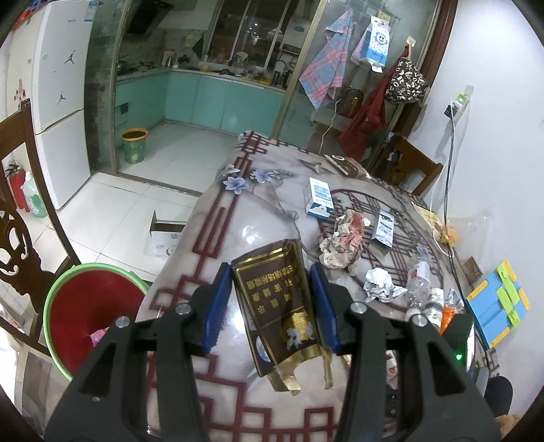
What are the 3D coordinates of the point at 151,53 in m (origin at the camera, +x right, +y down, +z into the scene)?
(-1.647, -2.245, 1.855)

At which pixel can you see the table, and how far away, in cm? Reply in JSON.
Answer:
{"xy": [217, 210], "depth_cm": 39.3}

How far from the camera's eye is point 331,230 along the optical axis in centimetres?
45.6

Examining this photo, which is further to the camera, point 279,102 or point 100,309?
point 279,102

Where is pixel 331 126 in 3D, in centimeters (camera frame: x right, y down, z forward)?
(35.6, -56.4, 114.9)

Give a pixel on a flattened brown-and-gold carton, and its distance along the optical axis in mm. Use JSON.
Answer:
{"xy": [277, 309], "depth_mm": 107}

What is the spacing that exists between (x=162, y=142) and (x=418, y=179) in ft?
7.647

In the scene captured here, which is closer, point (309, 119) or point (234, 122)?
point (309, 119)

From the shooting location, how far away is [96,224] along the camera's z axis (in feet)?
3.389

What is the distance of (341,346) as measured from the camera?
63mm

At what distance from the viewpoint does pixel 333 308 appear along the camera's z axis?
0.079 meters

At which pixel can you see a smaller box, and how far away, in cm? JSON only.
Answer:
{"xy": [383, 227], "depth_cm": 46.5}

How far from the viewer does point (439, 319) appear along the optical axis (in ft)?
0.882

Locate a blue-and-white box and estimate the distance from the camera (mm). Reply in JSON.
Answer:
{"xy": [319, 198], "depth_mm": 465}

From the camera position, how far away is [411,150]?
37.35 inches

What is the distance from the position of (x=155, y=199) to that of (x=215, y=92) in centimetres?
164.8

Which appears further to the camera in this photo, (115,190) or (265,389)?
(115,190)

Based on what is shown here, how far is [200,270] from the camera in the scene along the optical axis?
0.291m

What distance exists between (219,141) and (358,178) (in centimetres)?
202.3

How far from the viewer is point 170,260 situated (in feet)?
0.981

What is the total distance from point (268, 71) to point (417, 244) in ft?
9.534

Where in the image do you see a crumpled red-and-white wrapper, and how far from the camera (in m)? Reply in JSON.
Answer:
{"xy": [341, 240], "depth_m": 0.354}

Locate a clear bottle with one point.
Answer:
[419,276]
